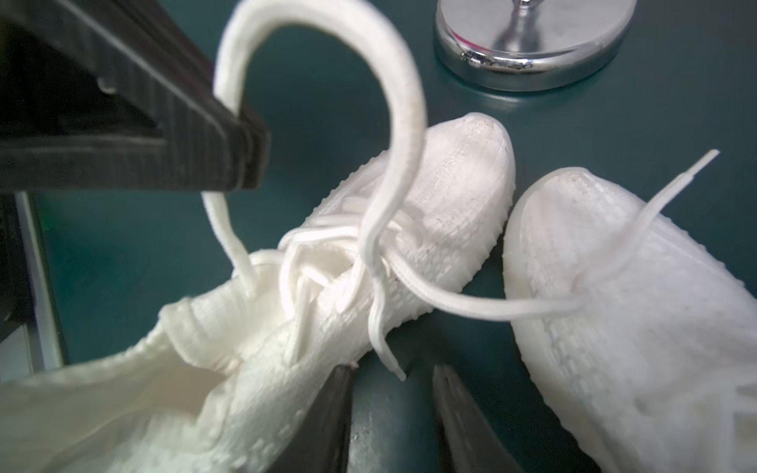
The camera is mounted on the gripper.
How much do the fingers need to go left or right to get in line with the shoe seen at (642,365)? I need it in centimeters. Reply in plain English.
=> Best guess: 8.9 centimeters to the right.
